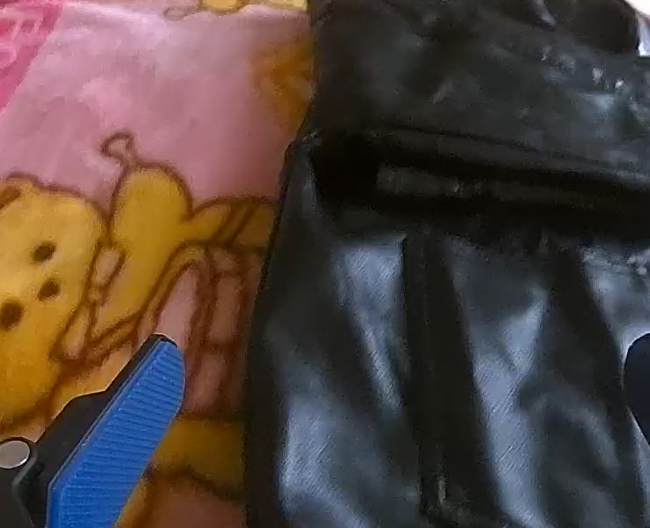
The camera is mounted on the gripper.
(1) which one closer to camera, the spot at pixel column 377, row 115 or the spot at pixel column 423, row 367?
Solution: the spot at pixel column 423, row 367
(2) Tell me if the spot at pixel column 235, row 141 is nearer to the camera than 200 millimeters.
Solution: no
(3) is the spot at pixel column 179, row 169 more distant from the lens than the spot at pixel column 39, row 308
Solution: yes
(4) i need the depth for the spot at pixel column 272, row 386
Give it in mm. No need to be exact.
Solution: 181 millimeters
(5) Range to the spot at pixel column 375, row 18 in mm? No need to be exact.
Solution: 314 millimeters
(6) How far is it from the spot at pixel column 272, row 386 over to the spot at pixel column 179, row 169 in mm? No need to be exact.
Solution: 140 millimeters
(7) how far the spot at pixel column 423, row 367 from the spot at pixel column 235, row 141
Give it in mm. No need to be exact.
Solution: 166 millimeters
